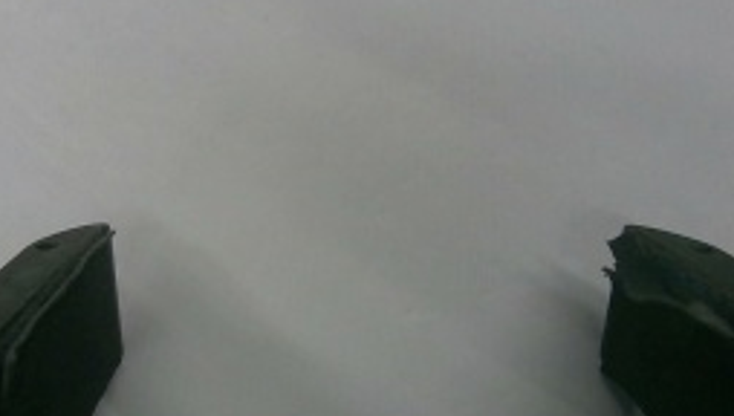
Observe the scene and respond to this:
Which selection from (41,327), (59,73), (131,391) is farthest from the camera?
(59,73)

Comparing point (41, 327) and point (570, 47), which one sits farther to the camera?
point (570, 47)

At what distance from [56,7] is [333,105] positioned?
62 millimetres

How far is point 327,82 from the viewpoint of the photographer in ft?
0.406

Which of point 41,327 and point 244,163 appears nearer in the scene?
point 41,327

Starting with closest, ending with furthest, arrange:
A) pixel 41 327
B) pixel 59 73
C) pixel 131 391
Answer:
pixel 41 327
pixel 131 391
pixel 59 73

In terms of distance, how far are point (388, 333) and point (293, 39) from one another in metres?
0.062

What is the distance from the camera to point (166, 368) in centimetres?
10.0

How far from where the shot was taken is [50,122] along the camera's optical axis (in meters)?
0.114

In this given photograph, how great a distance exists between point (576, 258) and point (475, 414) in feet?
0.109

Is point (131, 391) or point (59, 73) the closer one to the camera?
point (131, 391)

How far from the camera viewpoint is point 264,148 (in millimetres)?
117

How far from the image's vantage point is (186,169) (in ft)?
0.372

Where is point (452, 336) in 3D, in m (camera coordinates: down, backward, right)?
(0.022, -0.107, 0.014)

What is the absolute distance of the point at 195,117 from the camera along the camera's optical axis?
4.64 inches

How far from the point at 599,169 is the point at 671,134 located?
17 millimetres

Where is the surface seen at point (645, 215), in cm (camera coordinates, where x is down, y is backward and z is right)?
(0.1, -11.9, 5.0)

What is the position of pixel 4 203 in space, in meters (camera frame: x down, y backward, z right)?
(-0.001, -0.107, -0.066)

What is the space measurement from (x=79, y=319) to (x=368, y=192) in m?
0.057

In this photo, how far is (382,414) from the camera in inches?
3.96

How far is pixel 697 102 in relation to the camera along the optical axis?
0.425 ft

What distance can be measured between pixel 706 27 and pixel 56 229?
0.442 feet

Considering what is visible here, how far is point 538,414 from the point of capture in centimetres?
10.3
